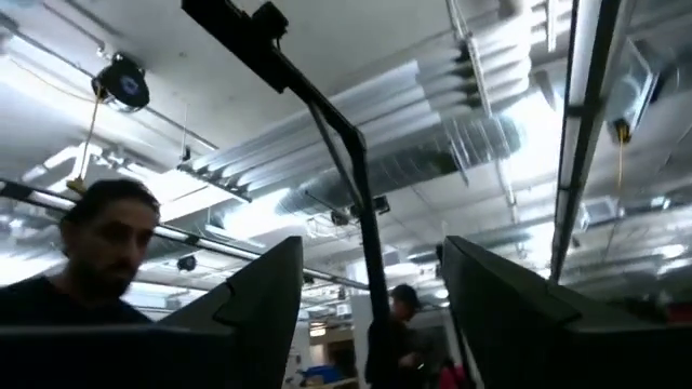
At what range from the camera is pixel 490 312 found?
0.079 m

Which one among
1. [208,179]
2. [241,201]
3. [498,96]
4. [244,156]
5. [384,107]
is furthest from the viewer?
[241,201]

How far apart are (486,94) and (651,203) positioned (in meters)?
2.172

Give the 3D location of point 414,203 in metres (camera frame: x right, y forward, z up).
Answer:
(0.706, 3.502, -0.125)

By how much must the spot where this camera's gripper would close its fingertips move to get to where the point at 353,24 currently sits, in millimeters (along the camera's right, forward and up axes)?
(37, 1676, 872)

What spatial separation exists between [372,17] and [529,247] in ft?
12.006

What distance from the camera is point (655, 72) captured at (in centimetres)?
165.4

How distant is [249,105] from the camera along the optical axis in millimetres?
2444

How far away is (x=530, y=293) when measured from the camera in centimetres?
6.9

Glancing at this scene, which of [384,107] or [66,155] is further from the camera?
[66,155]

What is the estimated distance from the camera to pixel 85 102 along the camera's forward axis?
230.7 cm

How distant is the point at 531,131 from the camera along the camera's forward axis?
2.202 metres

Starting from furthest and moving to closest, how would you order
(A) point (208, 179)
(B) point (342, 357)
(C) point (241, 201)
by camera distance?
1. (B) point (342, 357)
2. (C) point (241, 201)
3. (A) point (208, 179)

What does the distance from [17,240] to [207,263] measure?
1497 millimetres

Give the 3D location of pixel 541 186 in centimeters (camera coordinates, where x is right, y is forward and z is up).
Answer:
(179.5, 317.1, 4.3)

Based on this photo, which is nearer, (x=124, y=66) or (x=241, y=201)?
(x=124, y=66)

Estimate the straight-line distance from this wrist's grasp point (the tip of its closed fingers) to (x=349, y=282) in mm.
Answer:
4519

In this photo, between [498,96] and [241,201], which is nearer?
[498,96]

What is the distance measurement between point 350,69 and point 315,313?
11.543 feet

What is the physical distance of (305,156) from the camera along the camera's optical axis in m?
2.441

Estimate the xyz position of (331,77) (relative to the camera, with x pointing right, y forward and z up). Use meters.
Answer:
(-0.073, 2.063, 0.671)

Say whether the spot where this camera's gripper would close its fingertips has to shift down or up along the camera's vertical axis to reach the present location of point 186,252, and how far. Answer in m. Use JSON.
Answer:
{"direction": "down", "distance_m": 0.552}

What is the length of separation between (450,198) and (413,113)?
5.054ft

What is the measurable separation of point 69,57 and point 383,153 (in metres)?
2.027

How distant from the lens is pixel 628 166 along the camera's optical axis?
8.058ft

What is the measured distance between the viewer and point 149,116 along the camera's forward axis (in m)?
2.490

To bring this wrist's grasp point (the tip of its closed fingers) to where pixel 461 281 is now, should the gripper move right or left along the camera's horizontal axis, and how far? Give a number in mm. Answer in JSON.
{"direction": "right", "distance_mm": 21}
